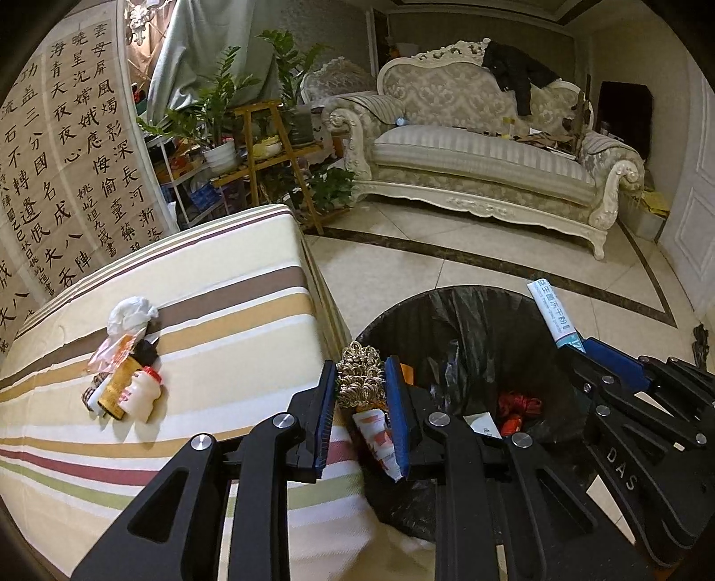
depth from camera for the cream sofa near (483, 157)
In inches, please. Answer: about 43.5 inches
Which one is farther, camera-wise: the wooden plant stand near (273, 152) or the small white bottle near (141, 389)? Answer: the wooden plant stand
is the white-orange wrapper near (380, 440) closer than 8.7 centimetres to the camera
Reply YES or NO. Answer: NO
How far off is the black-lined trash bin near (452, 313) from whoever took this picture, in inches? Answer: about 11.6 inches
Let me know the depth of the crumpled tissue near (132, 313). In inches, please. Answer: about 6.9 inches
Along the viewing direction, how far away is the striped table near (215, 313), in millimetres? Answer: about 204 millimetres
